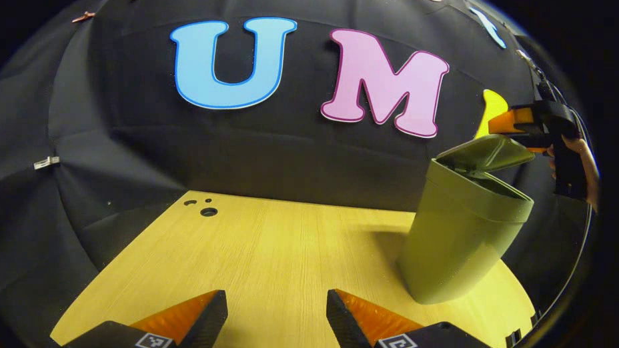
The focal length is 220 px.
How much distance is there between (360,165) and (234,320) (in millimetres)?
540

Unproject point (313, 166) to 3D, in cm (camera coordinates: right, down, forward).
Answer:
(1.1, -2.5, 61.5)

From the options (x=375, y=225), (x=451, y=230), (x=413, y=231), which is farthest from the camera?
(x=375, y=225)

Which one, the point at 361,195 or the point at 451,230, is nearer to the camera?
the point at 451,230

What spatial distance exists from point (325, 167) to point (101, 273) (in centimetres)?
65.9

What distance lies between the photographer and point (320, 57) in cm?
46.9

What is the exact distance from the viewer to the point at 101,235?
0.456 m

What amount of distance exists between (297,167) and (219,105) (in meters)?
0.292

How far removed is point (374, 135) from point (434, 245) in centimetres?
35.8

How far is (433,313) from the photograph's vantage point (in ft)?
1.023

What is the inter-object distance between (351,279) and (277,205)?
36.9 cm

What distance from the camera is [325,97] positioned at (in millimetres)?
517

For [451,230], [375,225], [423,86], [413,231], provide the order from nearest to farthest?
[451,230] < [413,231] < [423,86] < [375,225]

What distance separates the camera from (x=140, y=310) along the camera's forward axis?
0.663ft

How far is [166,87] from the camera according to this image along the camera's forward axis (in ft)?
1.468

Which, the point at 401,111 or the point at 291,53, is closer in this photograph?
the point at 291,53

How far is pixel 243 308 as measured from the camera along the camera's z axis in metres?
0.284

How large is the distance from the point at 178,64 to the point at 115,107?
27.3 centimetres

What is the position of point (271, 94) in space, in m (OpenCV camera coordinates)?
(-0.086, -0.230, 0.499)

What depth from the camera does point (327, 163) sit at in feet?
2.008

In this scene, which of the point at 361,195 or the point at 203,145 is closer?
the point at 203,145

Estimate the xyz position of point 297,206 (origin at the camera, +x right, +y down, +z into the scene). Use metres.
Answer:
(-0.040, 0.121, 0.695)

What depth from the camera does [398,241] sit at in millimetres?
564
